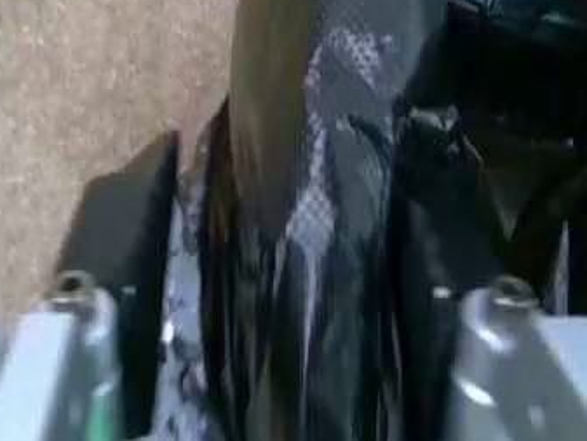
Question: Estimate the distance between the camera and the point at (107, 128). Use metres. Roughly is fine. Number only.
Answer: 0.35

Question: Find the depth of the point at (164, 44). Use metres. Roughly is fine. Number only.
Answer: 0.38

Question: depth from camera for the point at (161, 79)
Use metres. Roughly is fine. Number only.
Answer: 0.37

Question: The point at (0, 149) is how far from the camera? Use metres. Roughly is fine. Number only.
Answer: 0.32

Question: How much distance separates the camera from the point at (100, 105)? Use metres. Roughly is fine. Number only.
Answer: 0.35

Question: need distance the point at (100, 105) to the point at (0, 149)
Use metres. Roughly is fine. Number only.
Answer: 0.06

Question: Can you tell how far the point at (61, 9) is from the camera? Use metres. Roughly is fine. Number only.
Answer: 0.35

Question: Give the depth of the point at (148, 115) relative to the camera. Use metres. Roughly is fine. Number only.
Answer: 0.36

